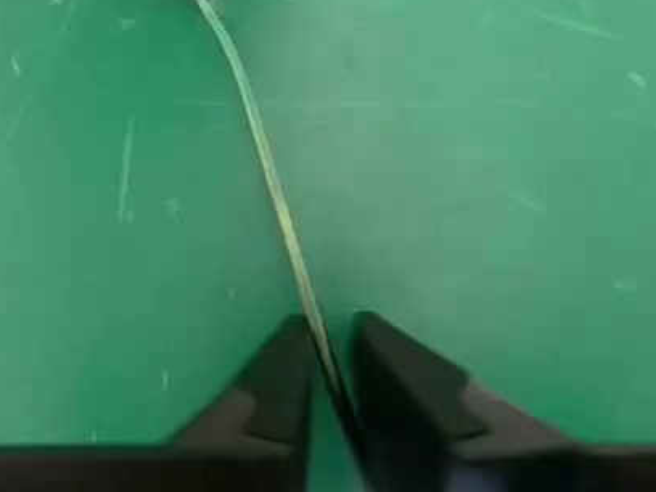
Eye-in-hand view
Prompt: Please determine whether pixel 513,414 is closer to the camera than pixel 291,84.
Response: yes

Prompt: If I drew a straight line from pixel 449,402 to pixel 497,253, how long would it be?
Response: approx. 0.049 m

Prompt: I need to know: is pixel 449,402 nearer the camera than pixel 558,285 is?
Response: yes

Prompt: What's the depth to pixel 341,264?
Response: approx. 0.108 m

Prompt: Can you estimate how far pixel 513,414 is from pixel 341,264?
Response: approx. 0.048 m

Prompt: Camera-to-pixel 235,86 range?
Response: approx. 0.112 m

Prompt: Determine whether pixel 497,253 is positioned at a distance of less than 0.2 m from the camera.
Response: yes

